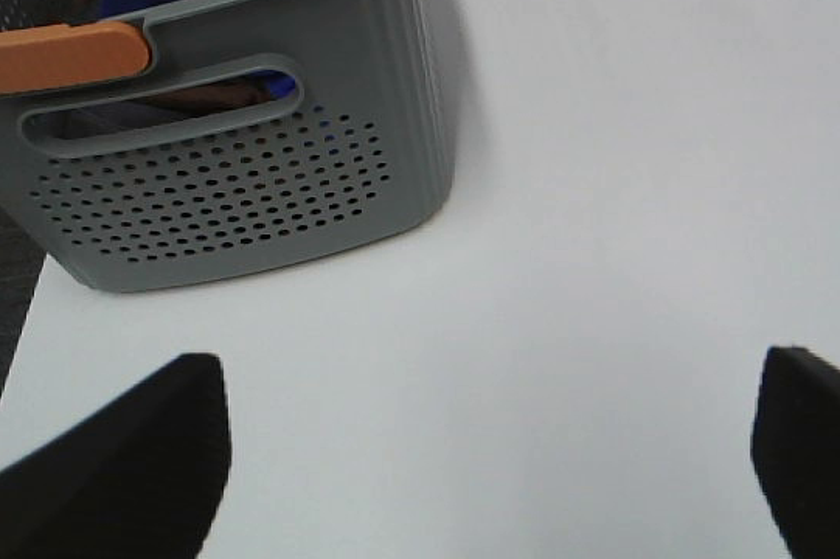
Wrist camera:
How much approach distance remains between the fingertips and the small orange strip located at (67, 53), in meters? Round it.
0.20 meters.
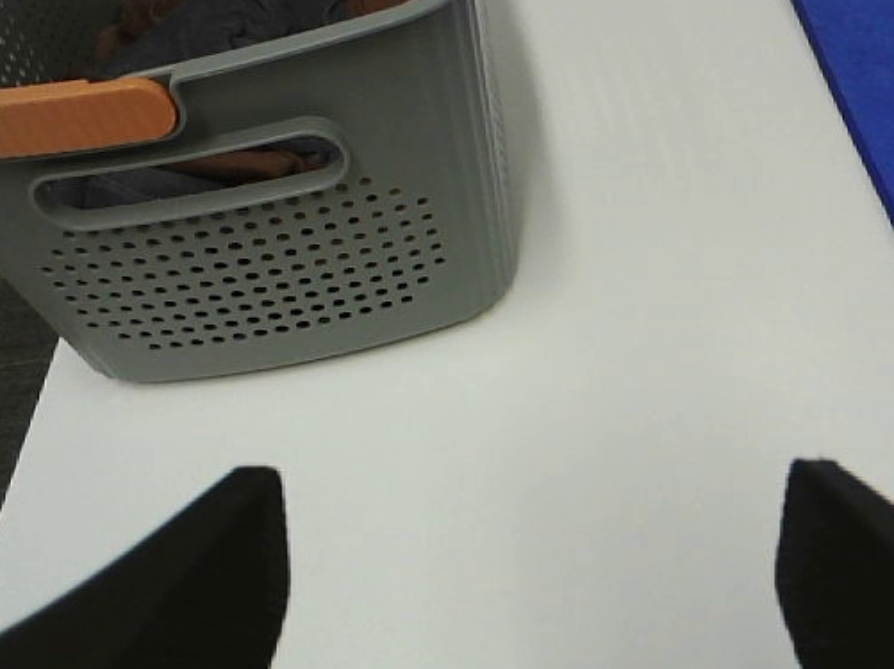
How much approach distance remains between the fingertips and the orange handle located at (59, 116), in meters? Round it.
0.21 meters.
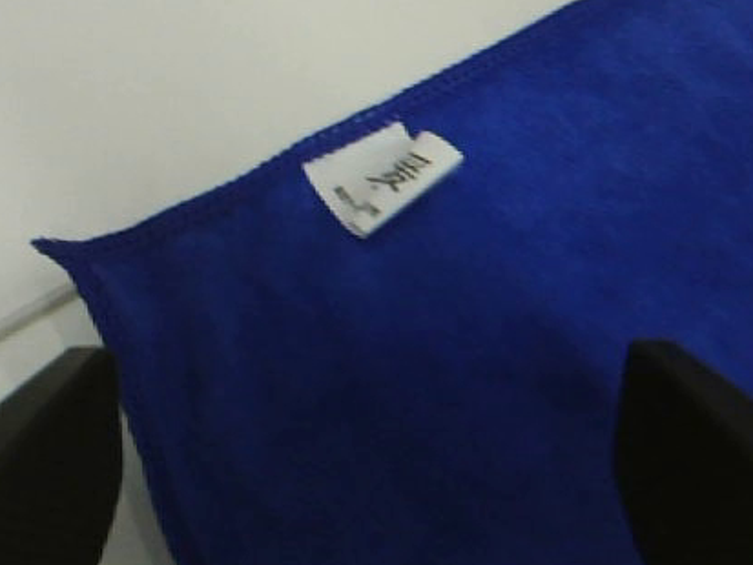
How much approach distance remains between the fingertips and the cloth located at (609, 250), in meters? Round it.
0.08 meters.
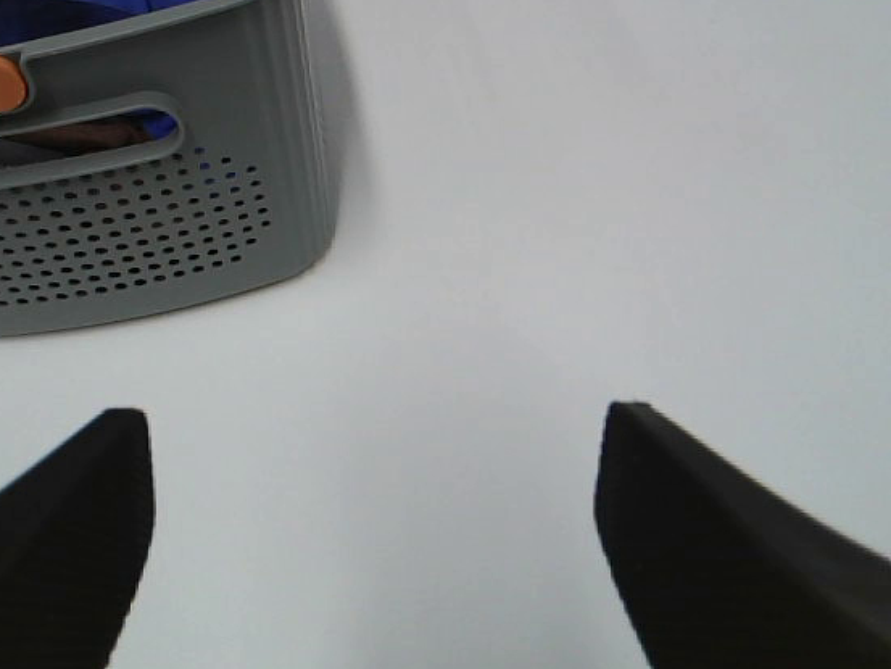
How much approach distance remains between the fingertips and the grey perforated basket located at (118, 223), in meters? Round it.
0.26 meters.
